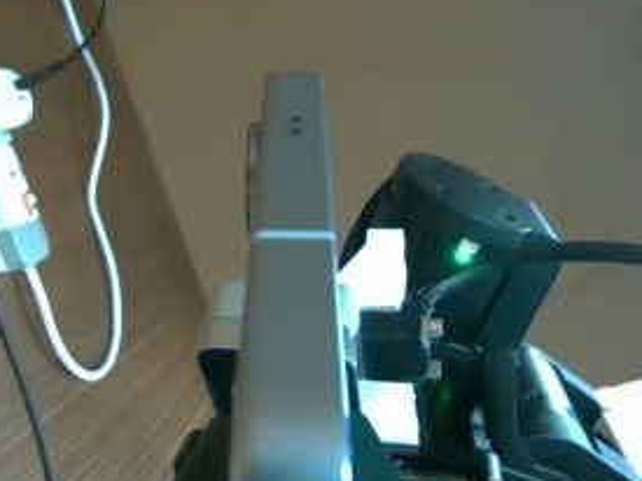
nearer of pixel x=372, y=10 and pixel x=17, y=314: pixel x=17, y=314
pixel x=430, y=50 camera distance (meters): 0.900
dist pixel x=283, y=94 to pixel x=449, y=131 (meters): 0.815
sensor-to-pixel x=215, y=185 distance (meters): 0.958
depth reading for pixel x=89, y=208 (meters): 0.733
